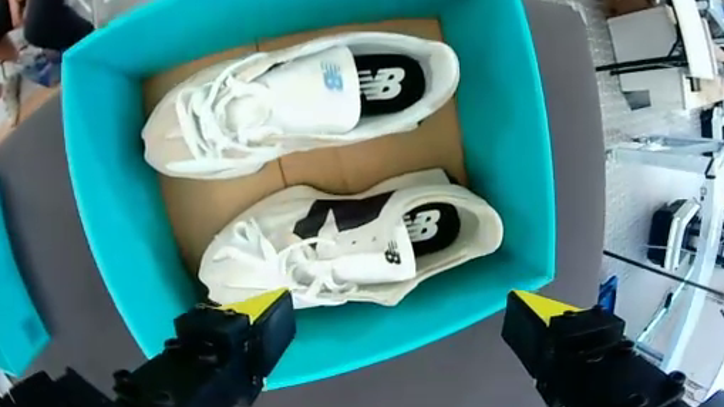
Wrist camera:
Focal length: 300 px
the shoe seen at 367,246 or the tongue seen at 316,87 farther away	the shoe
the shoe seen at 367,246 measured width	9 centimetres
distance the shoe seen at 367,246 to the tongue seen at 316,87	13 centimetres
